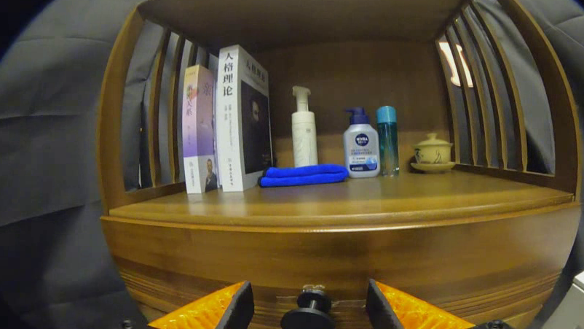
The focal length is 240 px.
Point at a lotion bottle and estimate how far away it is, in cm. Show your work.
Location: (362, 146)
Opposite edges: (344, 144), (379, 142)
Size in the image = √((379 - 344)² + (144 - 142)²) = 35 px
Actual size ≈ 6.0 cm
Depth = focal length · actual size / size in the image = 240 · 6.0 / 35 = 41.1 cm
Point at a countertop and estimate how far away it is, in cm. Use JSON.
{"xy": [427, 199], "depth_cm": 19.8}
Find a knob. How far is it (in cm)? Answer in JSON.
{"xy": [308, 317], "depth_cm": 13.3}
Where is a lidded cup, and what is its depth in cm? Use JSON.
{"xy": [432, 152], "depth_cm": 38.4}
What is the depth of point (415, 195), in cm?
22.4
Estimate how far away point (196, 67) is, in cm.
29.7
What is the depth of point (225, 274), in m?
0.179
